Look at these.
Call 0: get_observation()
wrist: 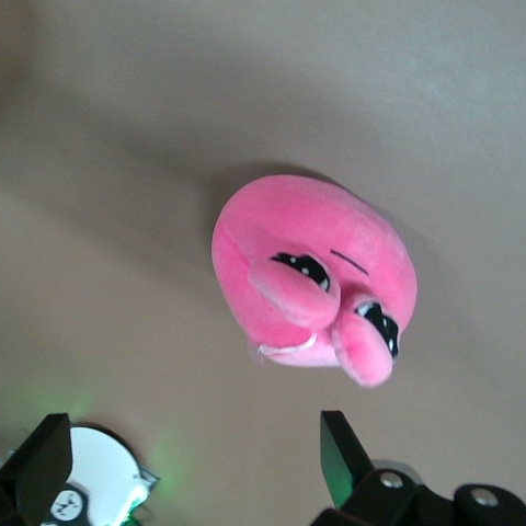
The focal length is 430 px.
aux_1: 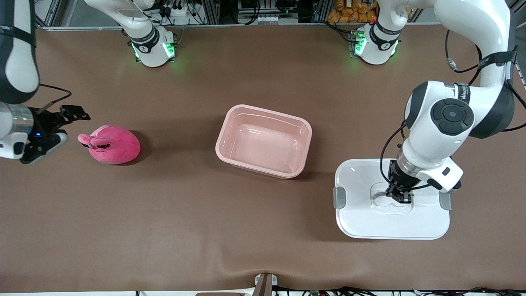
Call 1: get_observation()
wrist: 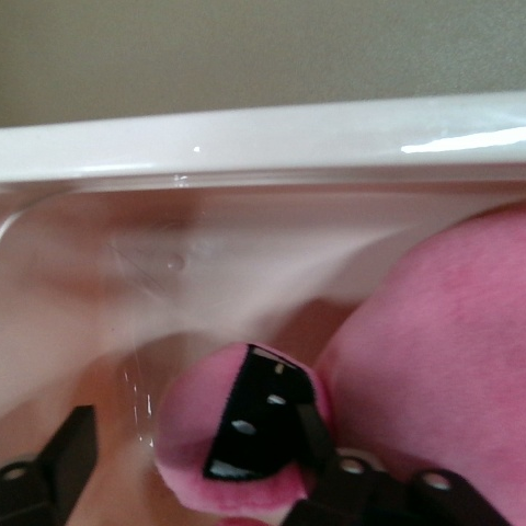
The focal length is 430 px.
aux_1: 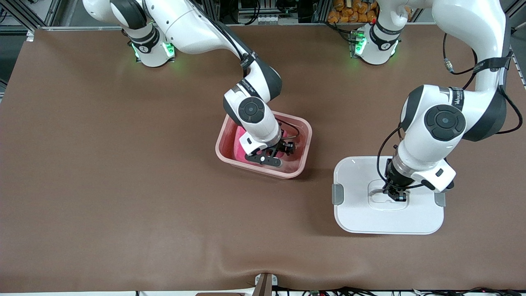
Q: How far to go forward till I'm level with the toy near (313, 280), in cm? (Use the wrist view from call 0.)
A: 10.8 centimetres forward.
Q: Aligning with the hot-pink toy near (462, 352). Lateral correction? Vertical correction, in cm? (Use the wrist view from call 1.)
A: Just 8.2 centimetres right and 3.8 centimetres up.
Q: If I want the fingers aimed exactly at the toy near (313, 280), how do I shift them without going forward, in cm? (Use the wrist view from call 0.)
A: Translate 6.8 centimetres right and 3.8 centimetres up.
